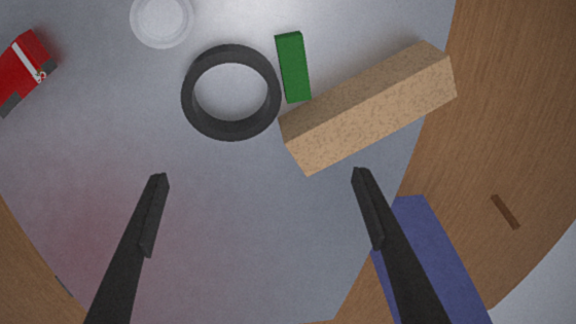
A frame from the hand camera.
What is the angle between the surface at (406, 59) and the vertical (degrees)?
0 degrees

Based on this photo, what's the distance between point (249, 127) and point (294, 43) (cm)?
9.7cm

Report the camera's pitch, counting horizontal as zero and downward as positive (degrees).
50 degrees

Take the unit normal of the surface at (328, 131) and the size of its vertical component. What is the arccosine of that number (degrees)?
0 degrees

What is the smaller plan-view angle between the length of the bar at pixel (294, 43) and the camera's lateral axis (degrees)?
82 degrees

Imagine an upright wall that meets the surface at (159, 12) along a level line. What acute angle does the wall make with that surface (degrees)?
90 degrees

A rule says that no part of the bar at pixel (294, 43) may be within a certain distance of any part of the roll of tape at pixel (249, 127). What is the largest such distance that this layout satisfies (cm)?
0.4cm

